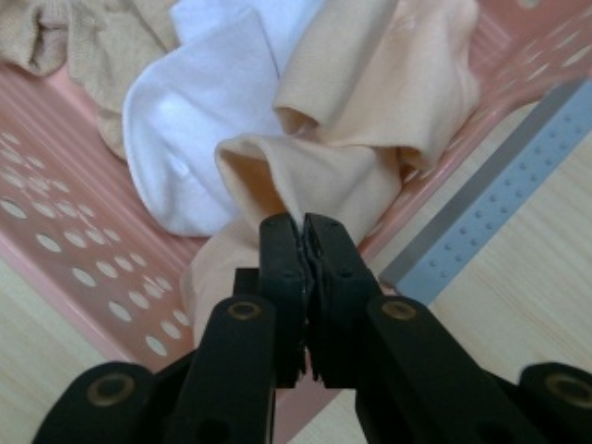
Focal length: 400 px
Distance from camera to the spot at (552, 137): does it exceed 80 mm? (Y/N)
Y

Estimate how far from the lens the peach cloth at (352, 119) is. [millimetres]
It's about 144 mm away.

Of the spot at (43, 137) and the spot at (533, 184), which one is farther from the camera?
Looks like the spot at (43, 137).

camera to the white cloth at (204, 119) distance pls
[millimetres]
About 165 mm from the camera.

